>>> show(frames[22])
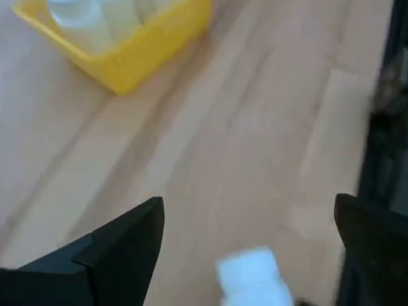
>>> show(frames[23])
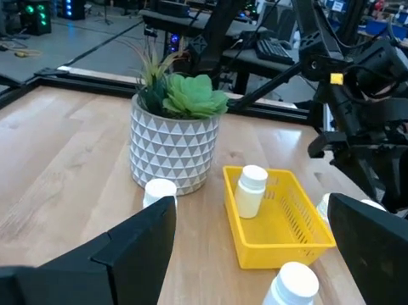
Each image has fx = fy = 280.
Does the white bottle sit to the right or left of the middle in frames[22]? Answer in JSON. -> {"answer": "left"}
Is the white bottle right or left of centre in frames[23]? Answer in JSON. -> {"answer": "right"}
